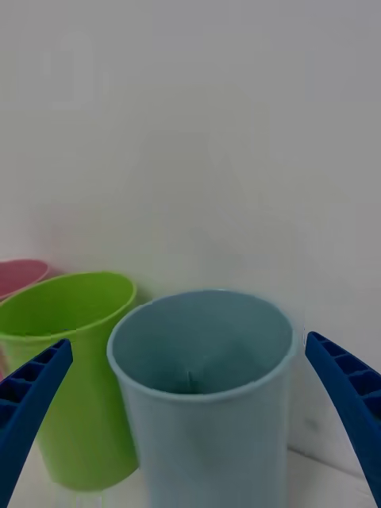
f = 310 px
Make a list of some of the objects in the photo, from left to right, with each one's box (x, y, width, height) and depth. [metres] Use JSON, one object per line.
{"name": "green plastic cup", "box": [0, 271, 137, 220], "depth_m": 0.342}
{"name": "pink plastic cup", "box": [0, 259, 59, 121], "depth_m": 0.522}
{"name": "light blue plastic cup", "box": [107, 290, 191, 218], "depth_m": 0.374}

